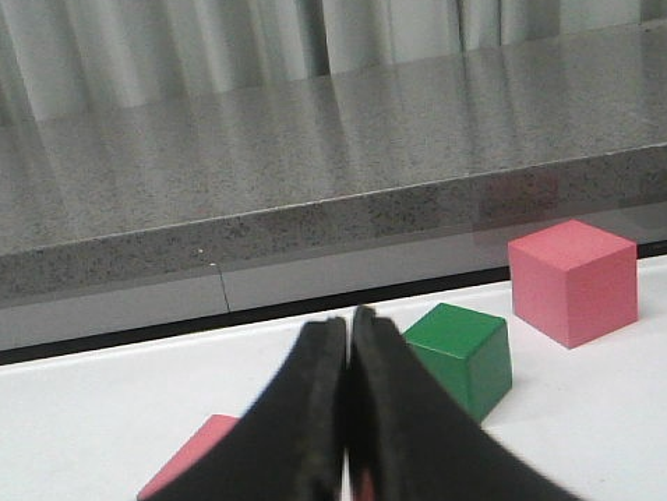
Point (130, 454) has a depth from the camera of 17.7 inches.
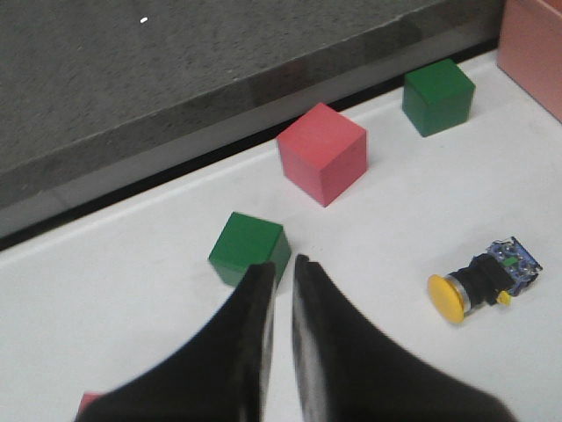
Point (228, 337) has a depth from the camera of 3.0 inches.
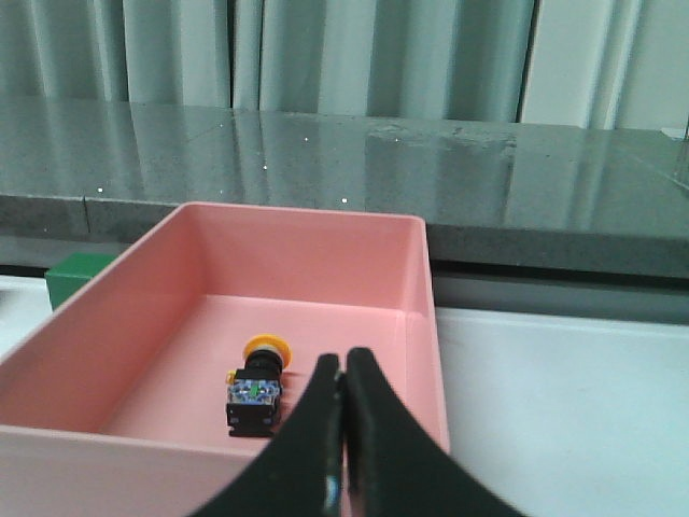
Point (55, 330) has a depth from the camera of 13.0 inches.
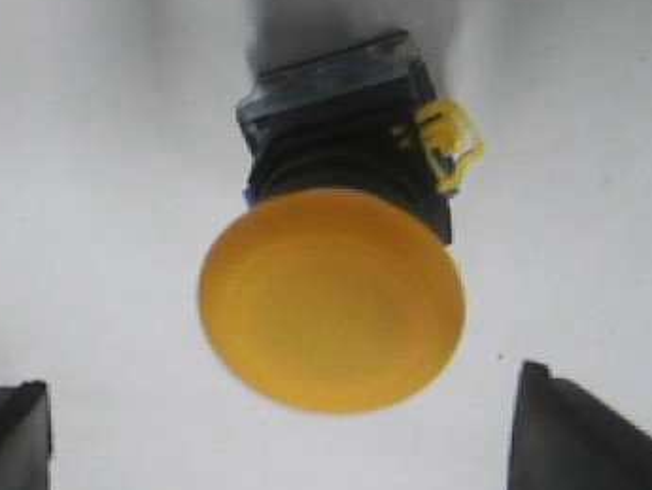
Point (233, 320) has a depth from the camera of 5.1 inches.
